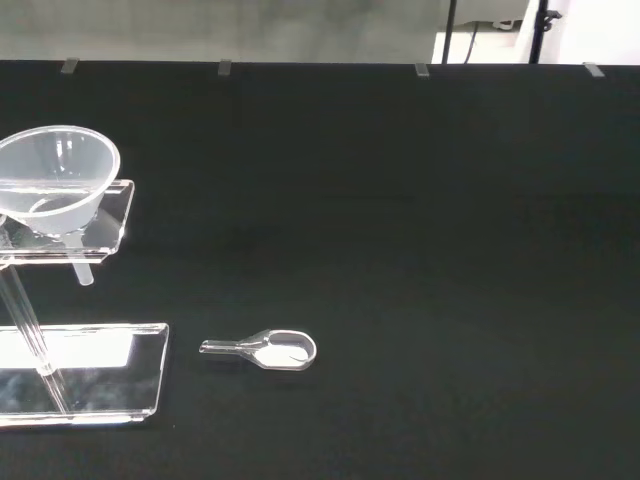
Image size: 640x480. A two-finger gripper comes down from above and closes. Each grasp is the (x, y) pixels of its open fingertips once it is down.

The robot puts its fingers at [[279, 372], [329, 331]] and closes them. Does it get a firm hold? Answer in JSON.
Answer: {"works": false, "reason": "slips"}

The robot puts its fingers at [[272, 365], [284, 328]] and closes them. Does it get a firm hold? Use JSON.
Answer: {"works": true}

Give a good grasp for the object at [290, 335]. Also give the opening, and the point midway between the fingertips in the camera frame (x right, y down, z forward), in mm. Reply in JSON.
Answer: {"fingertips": [[275, 373], [290, 320]], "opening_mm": 62, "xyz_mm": [-37, 98, 566]}

